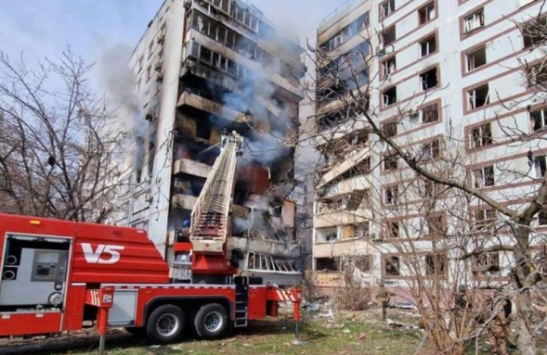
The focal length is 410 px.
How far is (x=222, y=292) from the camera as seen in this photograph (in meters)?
9.58

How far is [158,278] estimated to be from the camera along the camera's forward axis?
29.5 feet

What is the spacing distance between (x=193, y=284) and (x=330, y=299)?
12.9 metres

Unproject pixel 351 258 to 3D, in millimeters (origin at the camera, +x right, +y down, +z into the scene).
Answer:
(3744, 3911, 20157)

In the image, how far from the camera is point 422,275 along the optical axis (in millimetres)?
8681

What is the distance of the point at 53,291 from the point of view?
7.51 meters

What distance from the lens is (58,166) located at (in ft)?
42.5

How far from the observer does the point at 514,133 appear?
14.5 feet

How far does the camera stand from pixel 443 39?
25.3 meters

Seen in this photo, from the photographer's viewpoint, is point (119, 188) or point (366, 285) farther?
point (119, 188)

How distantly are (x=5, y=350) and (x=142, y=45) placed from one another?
110 ft

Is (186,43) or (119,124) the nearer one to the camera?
(119,124)

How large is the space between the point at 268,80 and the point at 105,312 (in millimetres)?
27194

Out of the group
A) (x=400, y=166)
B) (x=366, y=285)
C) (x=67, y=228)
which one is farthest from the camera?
(x=366, y=285)

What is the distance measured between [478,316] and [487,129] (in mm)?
14659

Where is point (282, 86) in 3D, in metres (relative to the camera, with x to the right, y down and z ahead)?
(0.69, -7.16, 32.63)

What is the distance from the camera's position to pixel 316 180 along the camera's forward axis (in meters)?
5.76

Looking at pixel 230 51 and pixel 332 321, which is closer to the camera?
pixel 332 321

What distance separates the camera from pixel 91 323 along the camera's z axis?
9.45 metres

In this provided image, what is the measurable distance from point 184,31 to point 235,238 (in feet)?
48.3

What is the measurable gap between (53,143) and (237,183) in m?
16.8

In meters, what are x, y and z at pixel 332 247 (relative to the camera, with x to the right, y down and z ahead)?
(3.99, 4.78, 28.16)

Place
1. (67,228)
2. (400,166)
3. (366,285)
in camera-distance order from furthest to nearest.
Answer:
1. (366,285)
2. (400,166)
3. (67,228)
